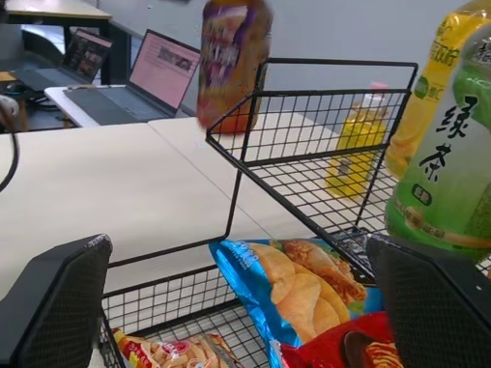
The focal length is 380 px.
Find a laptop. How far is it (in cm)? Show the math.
Pixel: (165, 64)
Opposite edges: (95, 121), (195, 48)
Size in pixels = sqrt((195 - 95)^2 + (121 - 48)^2) = 124 px
Physical size ≈ 37.2 cm
Depth = focal length * physical size / size in pixels = 380 * 37.2 / 124 = 114.0 cm
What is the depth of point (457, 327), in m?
0.067
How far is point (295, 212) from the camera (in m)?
0.188
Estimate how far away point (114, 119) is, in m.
1.065
